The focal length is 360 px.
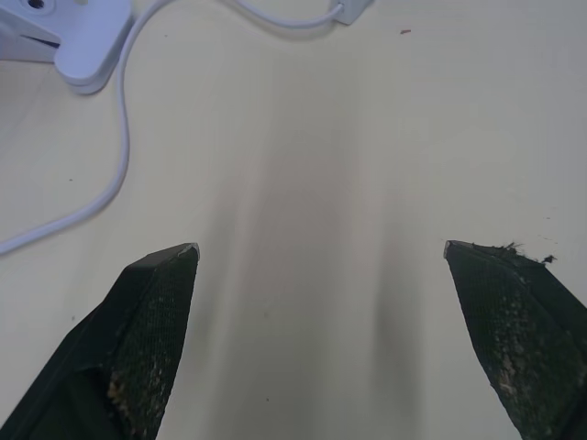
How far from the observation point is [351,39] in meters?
0.216

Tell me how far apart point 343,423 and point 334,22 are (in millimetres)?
218

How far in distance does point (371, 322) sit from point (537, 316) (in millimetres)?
98

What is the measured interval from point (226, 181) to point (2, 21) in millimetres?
160

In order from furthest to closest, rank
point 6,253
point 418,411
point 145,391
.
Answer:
point 6,253 → point 418,411 → point 145,391

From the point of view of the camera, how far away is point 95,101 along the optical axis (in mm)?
212

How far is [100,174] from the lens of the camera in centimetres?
19.1

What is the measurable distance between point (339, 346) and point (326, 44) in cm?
17.2

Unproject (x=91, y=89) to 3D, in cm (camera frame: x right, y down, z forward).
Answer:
(-11.8, -7.8, 20.8)

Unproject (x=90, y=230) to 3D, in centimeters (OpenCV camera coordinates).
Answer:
(-10.2, 0.5, 18.0)

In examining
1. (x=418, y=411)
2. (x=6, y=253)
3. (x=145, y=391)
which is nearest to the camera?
(x=145, y=391)

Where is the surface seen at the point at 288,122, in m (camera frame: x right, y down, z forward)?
(-0.003, -0.055, 0.199)

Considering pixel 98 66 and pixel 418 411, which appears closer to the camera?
pixel 418 411

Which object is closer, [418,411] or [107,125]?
[418,411]

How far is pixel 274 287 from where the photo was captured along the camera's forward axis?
16.8cm

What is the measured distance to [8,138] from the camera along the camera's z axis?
0.679ft

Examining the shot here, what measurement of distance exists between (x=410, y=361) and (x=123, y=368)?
0.406ft

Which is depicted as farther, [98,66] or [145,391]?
[98,66]

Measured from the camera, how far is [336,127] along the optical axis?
19.6 centimetres

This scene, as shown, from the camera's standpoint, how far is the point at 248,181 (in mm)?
188

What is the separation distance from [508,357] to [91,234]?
18.1 cm

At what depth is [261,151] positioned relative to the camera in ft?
0.635

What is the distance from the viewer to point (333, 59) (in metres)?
0.212
